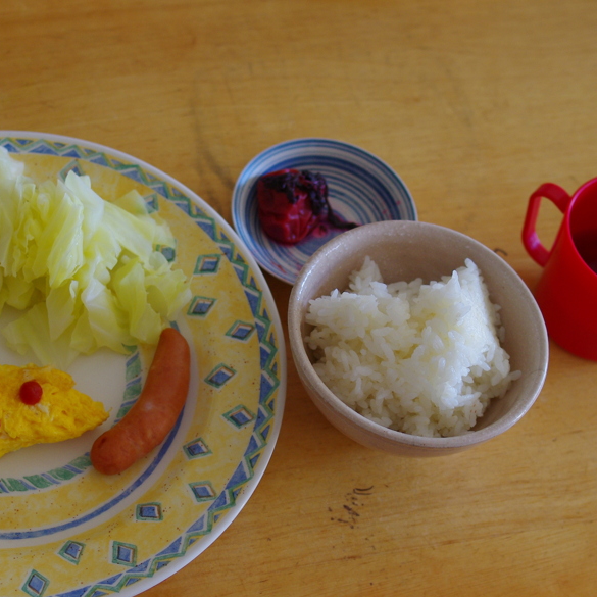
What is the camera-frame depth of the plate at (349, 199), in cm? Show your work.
Opposite edges: (242, 240), (388, 165)
Real size across the line of sight ≈ 8.7 cm
Apparent size = √((388 − 242)² + (240 − 165)²) = 164 px
Focal length ≈ 1330 px
Distance = focal length × real size / apparent size = 1330 × 8.7 / 164 = 70.6 cm
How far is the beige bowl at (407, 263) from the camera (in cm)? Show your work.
Opposite edges: (289, 338), (548, 338)
Real size across the line of sight ≈ 12.6 cm
Apparent size = 548 − 289 = 259 px
Distance = focal length × real size / apparent size = 1330 × 12.6 / 259 = 64.7 cm
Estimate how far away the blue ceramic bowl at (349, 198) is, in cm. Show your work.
Opposite edges: (240, 238), (385, 163)
Real size across the line of sight ≈ 8.6 cm
Apparent size = √((385 − 240)² + (238 − 163)²) = 163 px
Distance = focal length × real size / apparent size = 1330 × 8.6 / 163 = 70.2 cm
